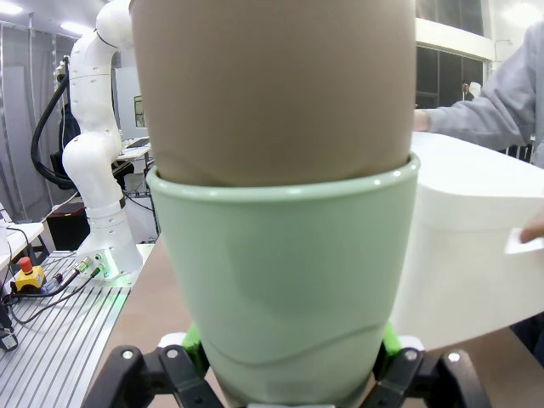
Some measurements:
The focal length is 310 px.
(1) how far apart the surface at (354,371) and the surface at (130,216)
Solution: 2.610 metres
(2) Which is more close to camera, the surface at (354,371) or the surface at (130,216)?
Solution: the surface at (354,371)
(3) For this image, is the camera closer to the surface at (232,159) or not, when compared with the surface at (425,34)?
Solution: yep
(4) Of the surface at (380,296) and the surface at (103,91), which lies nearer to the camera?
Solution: the surface at (380,296)
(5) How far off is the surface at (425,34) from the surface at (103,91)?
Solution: 7.049 metres
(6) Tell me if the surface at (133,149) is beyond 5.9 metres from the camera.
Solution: nope
